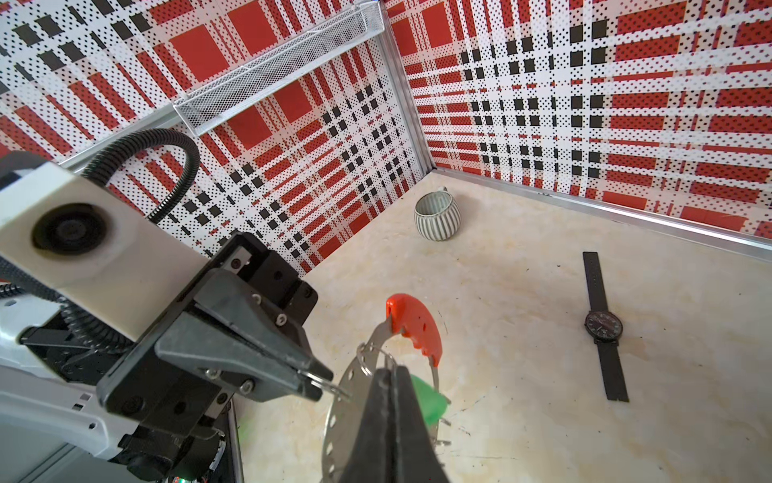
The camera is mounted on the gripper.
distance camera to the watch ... 367 millimetres
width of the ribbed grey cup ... 95 millimetres
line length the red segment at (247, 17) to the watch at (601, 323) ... 795 millimetres
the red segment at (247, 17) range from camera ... 543 millimetres
